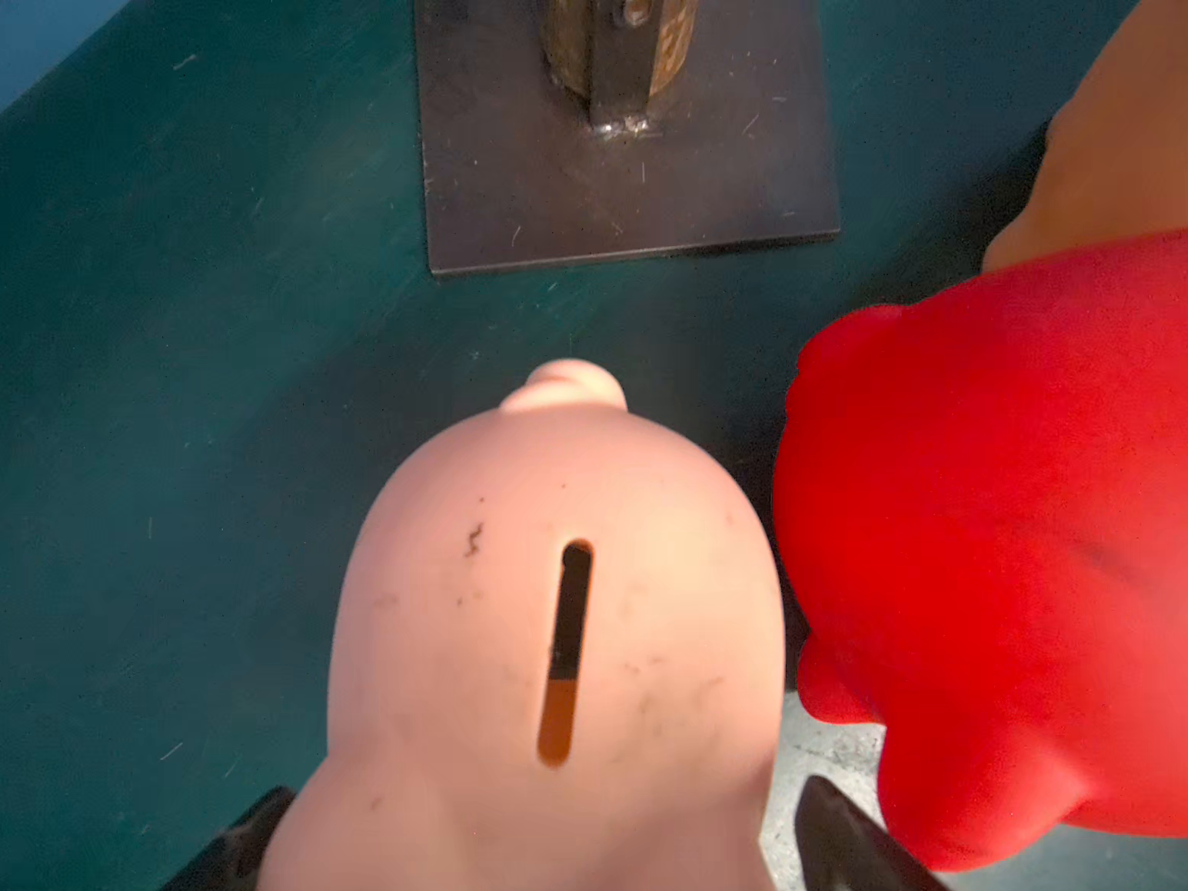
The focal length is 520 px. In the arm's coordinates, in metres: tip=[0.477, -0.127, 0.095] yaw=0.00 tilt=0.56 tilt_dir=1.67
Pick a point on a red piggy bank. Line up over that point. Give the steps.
Red piggy bank: at (1036, 456)
Spot straight below the gripper: (559, 656)
Offset right in the picture ≈ 0.086 m
Offset up in the picture ≈ 0.052 m
Picture right, in the arm's axes = (cos(yaw), sin(yaw)) = (cos(0.00), sin(0.00)) = (1.000, 0.000)
Picture up, in the arm's axes = (-sin(yaw), cos(yaw)) = (0.000, 1.000)
Move = offset right × picture right + offset up × picture up = 0.086 × (1.000, 0.000) + 0.052 × (0.000, 1.000) = (0.086, 0.052) m
Target = tip + move = (0.477, -0.127) + (0.086, 0.052) = (0.563, -0.075) m
Distance to move = √(0.086² + 0.052²) = 0.100 m
Lined up already (within 0.02 m)? 0.100 ≥ 0.02, so no
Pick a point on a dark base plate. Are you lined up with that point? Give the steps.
Dark base plate: at (538, 194)
Spot straight below the gripper: (559, 656)
Offset right in the picture ≈ -0.005 m
Offset up in the picture ≈ 0.151 m
Picture right, in the arm's axes = (cos(yaw), sin(yaw)) = (cos(0.00), sin(0.00)) = (1.000, 0.000)
Picture up, in the arm's axes = (-sin(yaw), cos(yaw)) = (0.000, 1.000)
Move = offset right × picture right + offset up × picture up = -0.005 × (1.000, 0.000) + 0.151 × (0.000, 1.000) = (-0.005, 0.151) m
Target = tip + move = (0.477, -0.127) + (-0.005, 0.151) = (0.472, 0.024) m
Distance to move = √((-0.005)² + 0.151²) = 0.151 m
Lined up (within 0.02 m)? 0.151 ≥ 0.02, so no
